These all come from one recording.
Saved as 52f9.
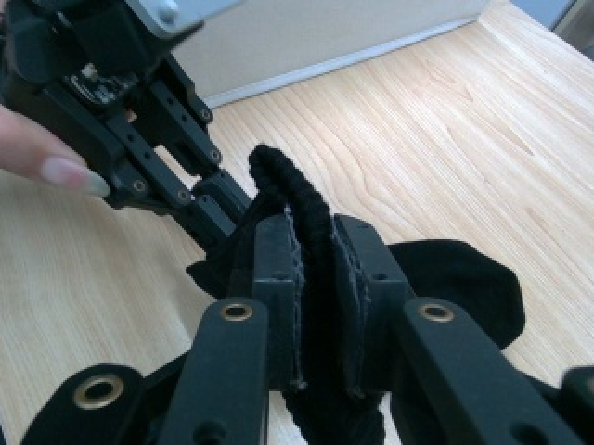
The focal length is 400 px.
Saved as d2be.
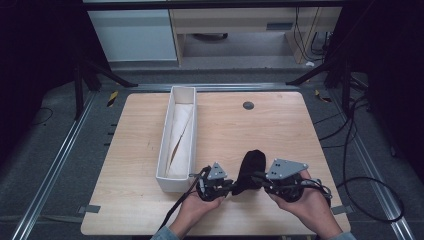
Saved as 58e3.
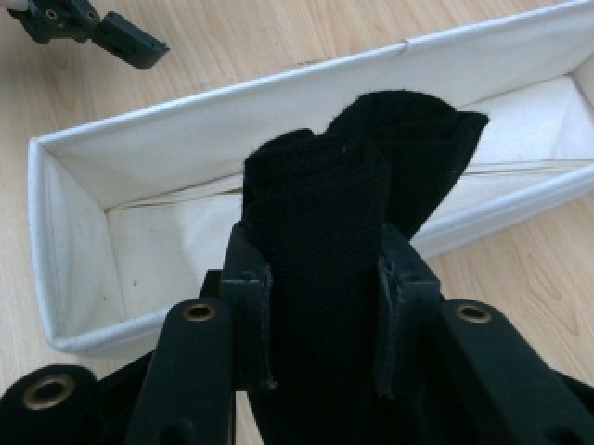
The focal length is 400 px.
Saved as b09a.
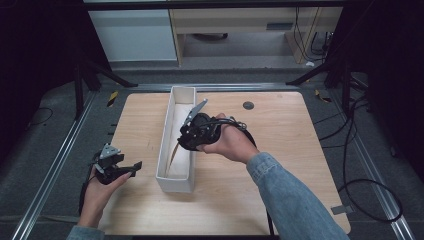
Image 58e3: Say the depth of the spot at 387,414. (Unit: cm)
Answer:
9.0
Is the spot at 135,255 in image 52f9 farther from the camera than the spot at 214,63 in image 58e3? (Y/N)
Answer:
N
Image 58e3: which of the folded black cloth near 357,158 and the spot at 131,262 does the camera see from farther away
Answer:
spot at 131,262
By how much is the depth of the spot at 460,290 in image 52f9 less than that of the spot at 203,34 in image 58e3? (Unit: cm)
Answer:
8.1
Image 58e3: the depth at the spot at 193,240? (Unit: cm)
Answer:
26.0
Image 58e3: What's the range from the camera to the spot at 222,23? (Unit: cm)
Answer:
34.1
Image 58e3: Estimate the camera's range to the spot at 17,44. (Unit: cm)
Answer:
31.0
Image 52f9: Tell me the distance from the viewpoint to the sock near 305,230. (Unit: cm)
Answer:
10.2
